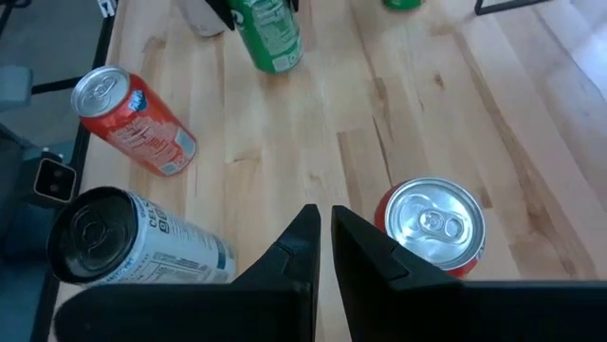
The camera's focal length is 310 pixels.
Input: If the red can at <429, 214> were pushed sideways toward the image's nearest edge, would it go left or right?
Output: Right
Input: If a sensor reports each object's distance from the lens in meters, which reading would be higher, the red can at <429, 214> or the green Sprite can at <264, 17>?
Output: The green Sprite can
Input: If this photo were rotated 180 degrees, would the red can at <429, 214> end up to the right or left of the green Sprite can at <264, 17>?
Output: Left
